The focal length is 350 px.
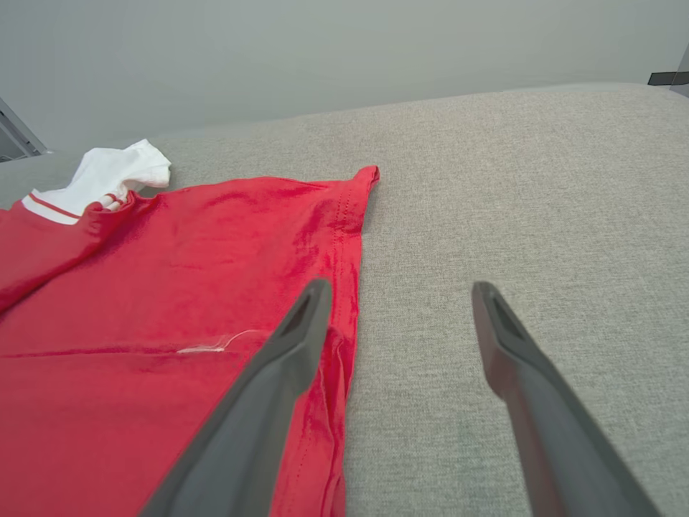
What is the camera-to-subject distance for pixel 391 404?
170 mm

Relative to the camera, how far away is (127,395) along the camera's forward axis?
0.663 ft

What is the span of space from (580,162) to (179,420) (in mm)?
316

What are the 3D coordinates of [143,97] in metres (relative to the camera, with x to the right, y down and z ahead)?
(-0.352, -0.283, 0.652)

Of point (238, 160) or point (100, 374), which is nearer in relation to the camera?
point (100, 374)

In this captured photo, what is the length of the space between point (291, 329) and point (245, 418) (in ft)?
0.085

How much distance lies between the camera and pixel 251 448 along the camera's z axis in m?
0.063

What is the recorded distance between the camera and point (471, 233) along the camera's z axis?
226 millimetres

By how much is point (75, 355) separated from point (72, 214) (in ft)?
0.493

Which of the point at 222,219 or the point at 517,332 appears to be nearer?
the point at 517,332

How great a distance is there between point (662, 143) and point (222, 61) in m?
0.593

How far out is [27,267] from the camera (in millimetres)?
272

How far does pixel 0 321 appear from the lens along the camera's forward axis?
25.7 cm

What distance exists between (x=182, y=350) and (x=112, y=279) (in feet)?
0.313

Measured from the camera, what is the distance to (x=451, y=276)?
20.7 cm

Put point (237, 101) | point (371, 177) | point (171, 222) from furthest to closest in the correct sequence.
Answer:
point (237, 101)
point (171, 222)
point (371, 177)

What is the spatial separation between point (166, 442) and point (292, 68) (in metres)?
0.540

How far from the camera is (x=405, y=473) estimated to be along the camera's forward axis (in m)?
0.152

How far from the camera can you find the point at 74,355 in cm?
22.6

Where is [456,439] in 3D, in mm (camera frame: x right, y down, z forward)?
(50, 82, 155)

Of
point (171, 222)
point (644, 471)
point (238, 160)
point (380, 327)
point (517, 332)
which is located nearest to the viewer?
point (517, 332)

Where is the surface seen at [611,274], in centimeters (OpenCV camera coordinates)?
(15.4, 0.9, 18.6)

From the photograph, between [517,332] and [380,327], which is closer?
[517,332]
